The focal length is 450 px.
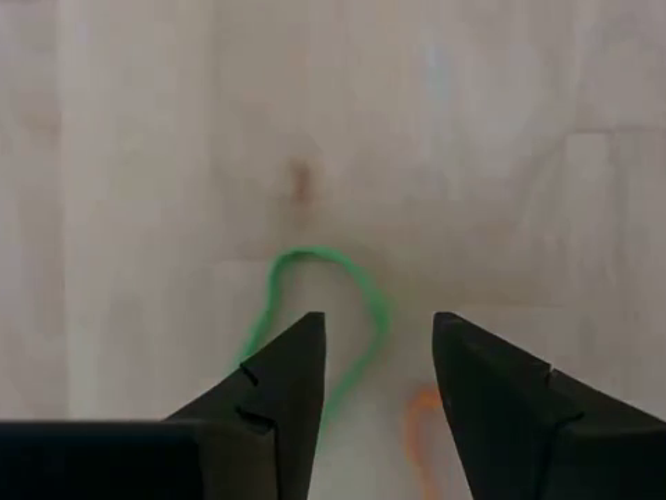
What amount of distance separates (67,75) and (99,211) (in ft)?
0.142

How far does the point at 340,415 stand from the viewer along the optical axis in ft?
0.419

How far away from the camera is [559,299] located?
0.117 m

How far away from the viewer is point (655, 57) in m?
0.112

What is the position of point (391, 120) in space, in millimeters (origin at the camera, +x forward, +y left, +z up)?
(123, -16, 35)

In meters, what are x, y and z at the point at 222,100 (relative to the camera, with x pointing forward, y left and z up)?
(0.130, 0.032, 0.043)

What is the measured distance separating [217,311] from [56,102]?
8.3 centimetres

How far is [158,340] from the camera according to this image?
5.34 inches

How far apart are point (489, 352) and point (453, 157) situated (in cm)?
5.9

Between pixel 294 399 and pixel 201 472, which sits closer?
pixel 201 472

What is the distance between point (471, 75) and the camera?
11.9 cm

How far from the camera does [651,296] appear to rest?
0.374 feet

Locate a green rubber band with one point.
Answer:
(311, 297)

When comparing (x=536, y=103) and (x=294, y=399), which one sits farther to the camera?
(x=536, y=103)

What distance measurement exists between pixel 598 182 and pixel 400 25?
0.219ft

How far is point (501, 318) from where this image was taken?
4.72 inches

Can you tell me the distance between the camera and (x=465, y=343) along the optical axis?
0.086 m
